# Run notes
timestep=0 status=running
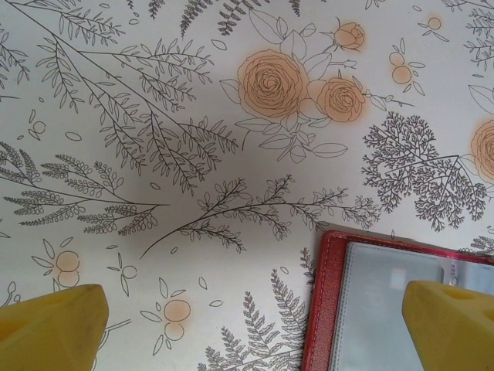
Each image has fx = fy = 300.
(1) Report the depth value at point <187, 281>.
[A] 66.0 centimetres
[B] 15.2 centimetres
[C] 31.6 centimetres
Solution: B
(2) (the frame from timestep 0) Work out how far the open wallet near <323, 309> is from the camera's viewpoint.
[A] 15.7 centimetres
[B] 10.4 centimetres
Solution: A
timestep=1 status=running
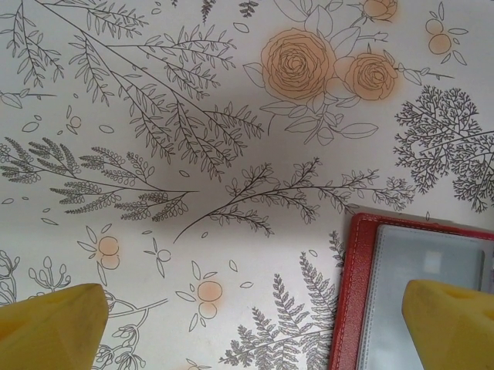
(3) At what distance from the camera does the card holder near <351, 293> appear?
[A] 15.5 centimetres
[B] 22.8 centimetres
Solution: A
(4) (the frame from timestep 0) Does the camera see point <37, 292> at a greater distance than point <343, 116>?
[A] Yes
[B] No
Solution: B
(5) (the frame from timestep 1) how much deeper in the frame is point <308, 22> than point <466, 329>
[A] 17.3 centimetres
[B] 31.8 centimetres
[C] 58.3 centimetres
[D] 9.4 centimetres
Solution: D
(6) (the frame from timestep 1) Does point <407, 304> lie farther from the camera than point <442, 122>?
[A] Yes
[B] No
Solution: B
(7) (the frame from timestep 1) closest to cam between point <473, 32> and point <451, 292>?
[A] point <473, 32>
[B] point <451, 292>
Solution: B
